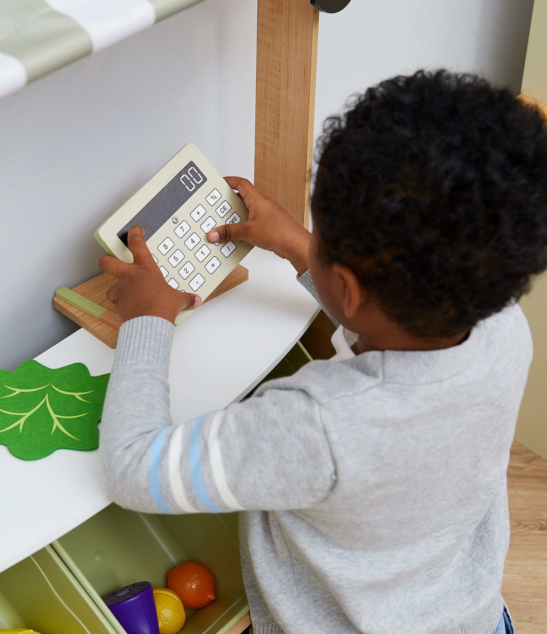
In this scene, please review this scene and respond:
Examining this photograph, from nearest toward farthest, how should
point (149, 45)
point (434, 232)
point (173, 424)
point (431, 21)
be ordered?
point (434, 232)
point (173, 424)
point (149, 45)
point (431, 21)

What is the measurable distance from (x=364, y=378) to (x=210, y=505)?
17 cm

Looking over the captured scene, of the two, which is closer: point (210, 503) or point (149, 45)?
point (210, 503)

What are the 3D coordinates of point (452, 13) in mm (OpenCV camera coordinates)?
(355, -599, 1238)

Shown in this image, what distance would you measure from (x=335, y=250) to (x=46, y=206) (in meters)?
0.47

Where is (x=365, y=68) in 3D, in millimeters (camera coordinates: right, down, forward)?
(172, -463, 1166)

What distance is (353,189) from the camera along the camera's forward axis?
1.47 feet

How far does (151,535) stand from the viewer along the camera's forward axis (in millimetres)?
879

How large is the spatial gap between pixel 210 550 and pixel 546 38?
42.0 inches

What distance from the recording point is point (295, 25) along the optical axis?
834mm

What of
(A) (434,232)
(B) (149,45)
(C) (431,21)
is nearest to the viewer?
(A) (434,232)

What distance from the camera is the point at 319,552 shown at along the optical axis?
606 mm

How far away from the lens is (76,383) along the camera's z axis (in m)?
0.73

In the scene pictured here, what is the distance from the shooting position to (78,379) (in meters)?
0.74

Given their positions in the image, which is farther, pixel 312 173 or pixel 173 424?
pixel 312 173

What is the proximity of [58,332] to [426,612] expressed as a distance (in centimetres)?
61

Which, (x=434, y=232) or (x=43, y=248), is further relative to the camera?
(x=43, y=248)

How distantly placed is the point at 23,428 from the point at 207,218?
35 centimetres

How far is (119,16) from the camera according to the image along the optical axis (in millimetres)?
498

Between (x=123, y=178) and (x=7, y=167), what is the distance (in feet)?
0.61

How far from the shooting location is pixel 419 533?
0.60 metres

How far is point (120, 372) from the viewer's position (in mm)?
597

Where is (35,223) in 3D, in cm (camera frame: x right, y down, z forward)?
(-30, -12, 80)
